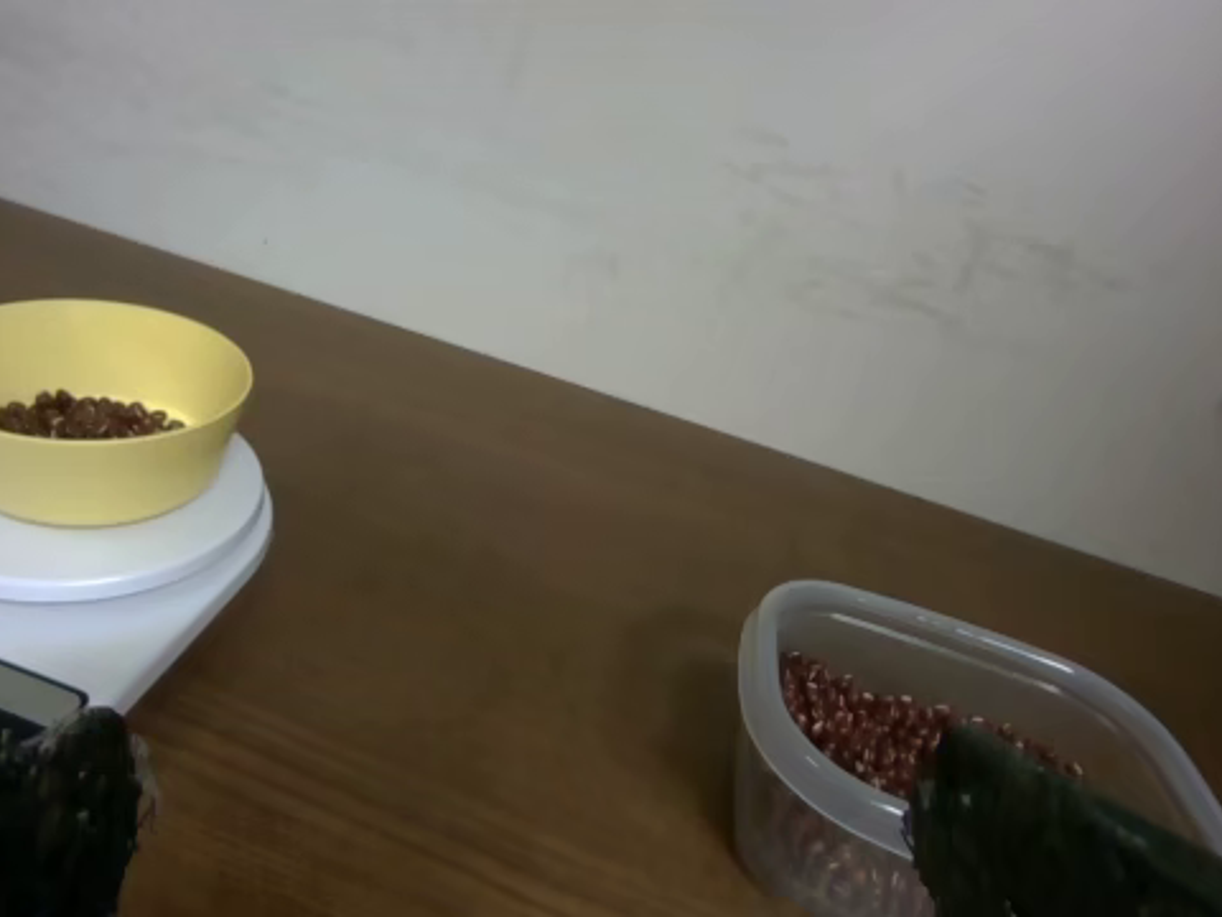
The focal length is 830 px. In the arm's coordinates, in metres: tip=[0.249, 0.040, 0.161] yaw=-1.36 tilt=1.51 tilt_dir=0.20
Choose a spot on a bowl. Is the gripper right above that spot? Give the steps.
Bowl: pixel (77, 403)
Spot straight below the gripper: below the picture
Gap right in the picture ≈ -0.180 m
Gap up in the picture ≈ 0.257 m
Picture right, in the arm's axes = (cos(yaw), sin(yaw)) = (cos(-1.36), sin(-1.36)) = (0.209, -0.978)
Picture up, in the arm's axes = (-sin(yaw), cos(yaw)) = (0.978, 0.209)
Move = gap right × picture right + gap up × picture up = -0.180 × (0.209, -0.978) + 0.257 × (0.978, 0.209) = (0.214, 0.230) m
Target = tip + move = (0.249, 0.040) + (0.214, 0.230) = (0.463, 0.270) m
Length of the move = √(0.214² + 0.230²) = 0.314 m
Lined up (within 0.02 m)? 0.314 ≥ 0.02, so no
